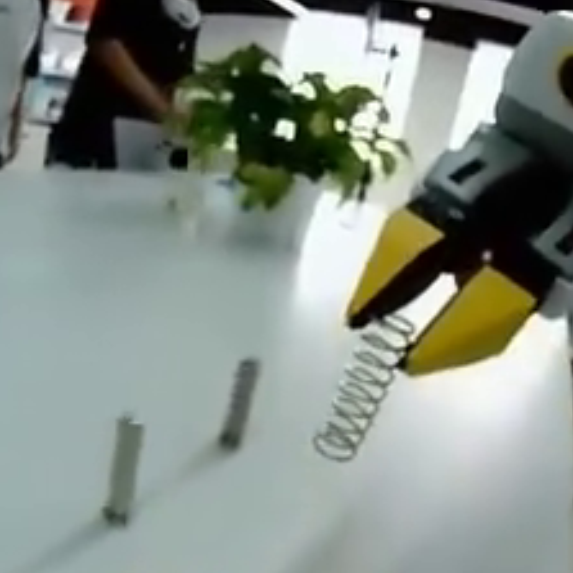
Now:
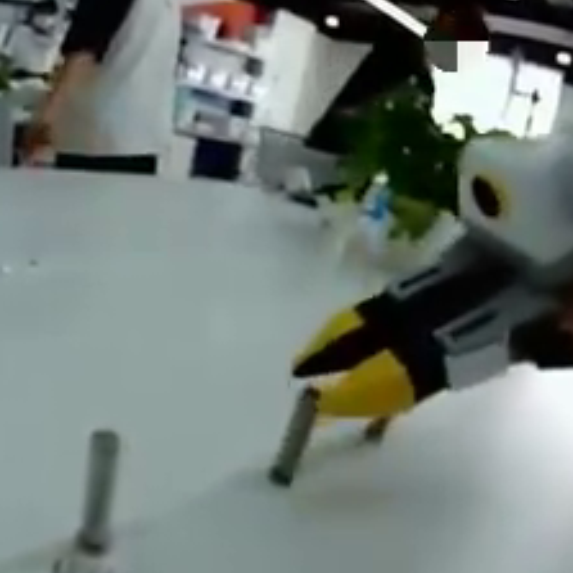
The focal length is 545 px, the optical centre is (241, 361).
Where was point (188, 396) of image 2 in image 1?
[12, 429]
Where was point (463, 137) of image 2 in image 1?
[315, 94]
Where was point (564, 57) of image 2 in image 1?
[423, 13]
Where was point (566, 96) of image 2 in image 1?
[426, 50]
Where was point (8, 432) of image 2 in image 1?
out of view
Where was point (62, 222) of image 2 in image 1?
out of view
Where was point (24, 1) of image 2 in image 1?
out of view
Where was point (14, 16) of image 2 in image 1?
out of view
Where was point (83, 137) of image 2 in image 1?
out of view
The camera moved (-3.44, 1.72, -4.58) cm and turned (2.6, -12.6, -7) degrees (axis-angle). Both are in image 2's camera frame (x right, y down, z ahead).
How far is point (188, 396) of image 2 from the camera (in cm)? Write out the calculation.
In image 1: (12, 429)
Lens distortion: too large to triangulate
Estimated depth ≈ 36.0 cm
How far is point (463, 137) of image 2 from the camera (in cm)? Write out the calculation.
In image 1: (315, 94)
Lens distortion: too large to triangulate
Estimated depth ≈ 78.1 cm
